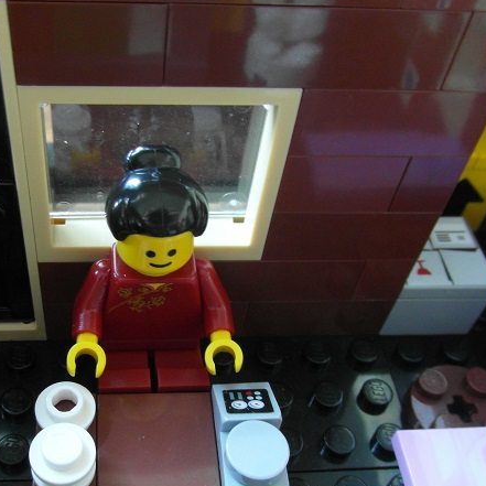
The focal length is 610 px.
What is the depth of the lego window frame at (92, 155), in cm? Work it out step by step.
Edges: (24, 159), (286, 162)
Real size ≈ 3.5 cm
Size in the image = √((286 - 24)² + (162 - 159)²) = 262 px
Depth = focal length · real size / size in the image = 610 · 3.5 / 262 = 8.1 cm
